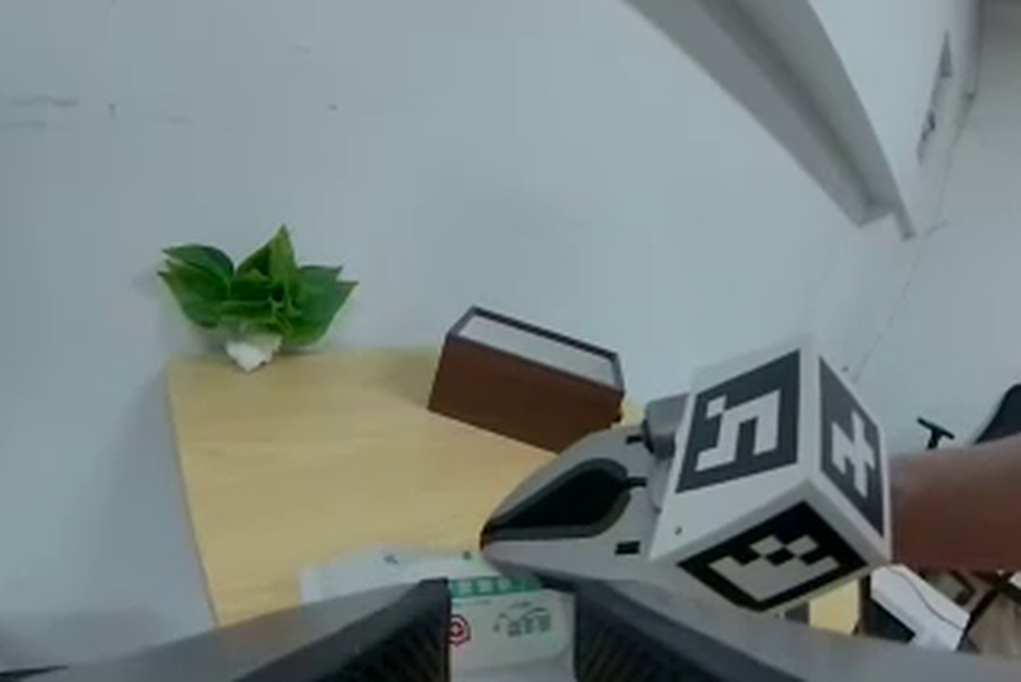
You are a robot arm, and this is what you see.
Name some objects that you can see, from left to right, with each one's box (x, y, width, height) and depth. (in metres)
green potted plant: [160, 227, 195, 144], 0.462 m
brown tissue box: [429, 307, 195, 144], 0.519 m

